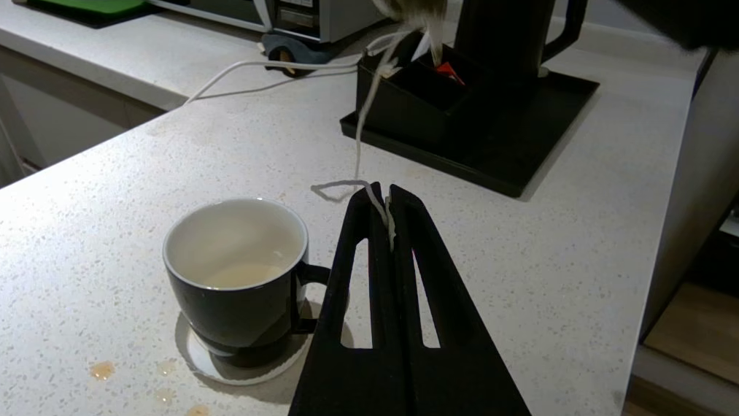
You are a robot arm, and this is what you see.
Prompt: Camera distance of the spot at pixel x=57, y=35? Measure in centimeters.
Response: 85.7 cm

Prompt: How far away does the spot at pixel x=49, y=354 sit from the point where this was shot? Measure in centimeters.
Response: 33.0 cm

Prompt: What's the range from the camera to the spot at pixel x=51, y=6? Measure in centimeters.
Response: 94.9 cm

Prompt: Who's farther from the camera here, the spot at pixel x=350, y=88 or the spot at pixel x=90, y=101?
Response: the spot at pixel x=90, y=101

